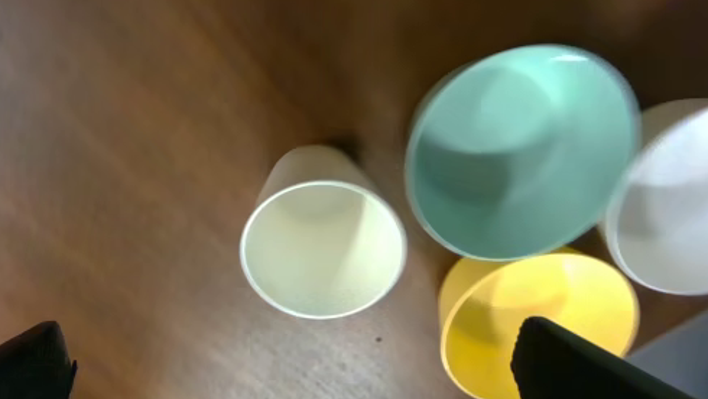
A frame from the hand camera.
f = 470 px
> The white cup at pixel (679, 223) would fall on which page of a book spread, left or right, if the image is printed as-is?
right
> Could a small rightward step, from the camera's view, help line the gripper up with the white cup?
yes
